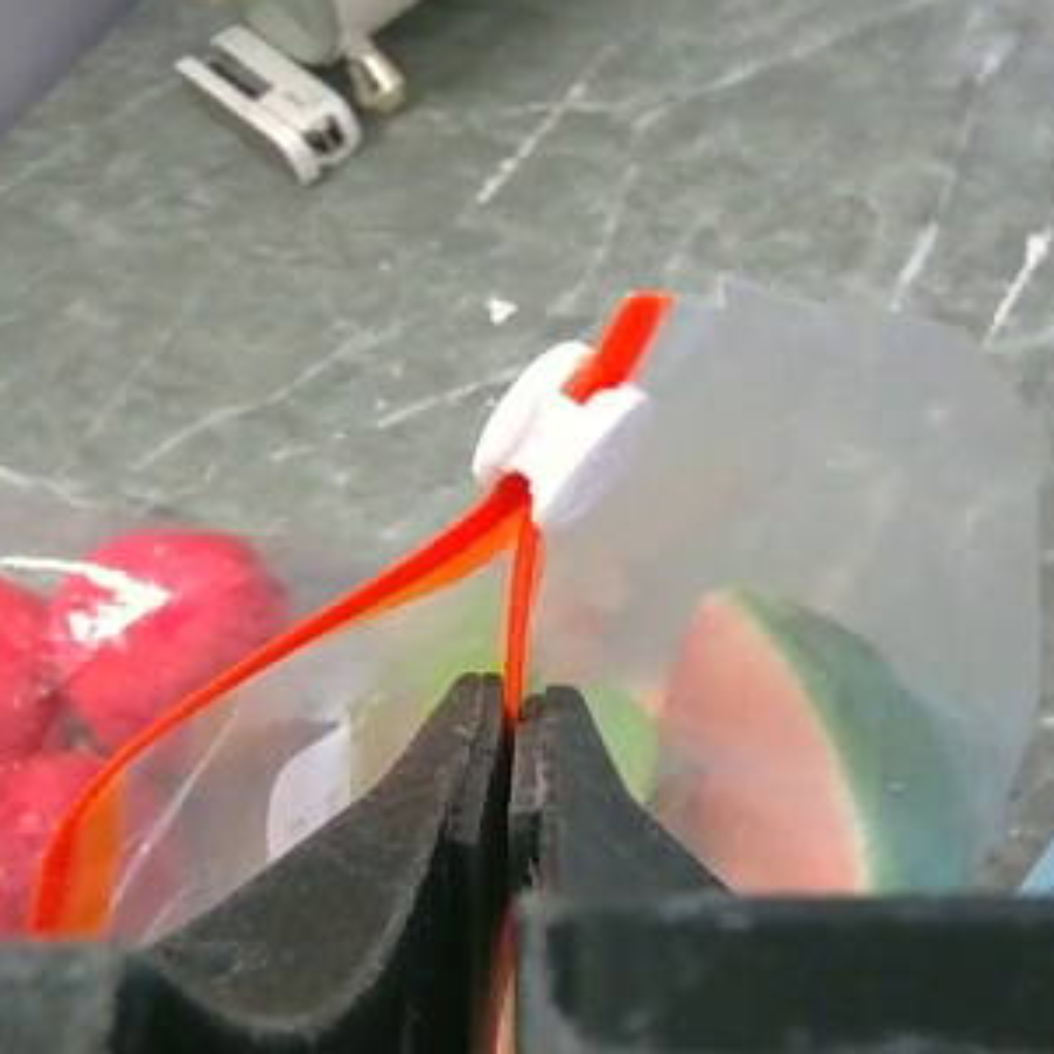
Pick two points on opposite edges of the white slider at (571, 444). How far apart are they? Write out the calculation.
Real size ≈ 1.2 cm
Opposite edges: (509, 393), (612, 478)
Size in the image = √((612 - 509)² + (478 - 393)²) = 134 px
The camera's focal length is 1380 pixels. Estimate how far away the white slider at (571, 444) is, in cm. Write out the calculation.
Depth = focal length · real size / size in the image = 1380 · 1.2 / 134 = 12.4 cm
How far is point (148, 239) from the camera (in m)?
0.63
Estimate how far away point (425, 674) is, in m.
0.14
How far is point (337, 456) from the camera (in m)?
0.53
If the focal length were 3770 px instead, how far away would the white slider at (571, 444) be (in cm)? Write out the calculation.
Depth = focal length · real size / size in the image = 3770 · 1.2 / 134 = 33.8 cm
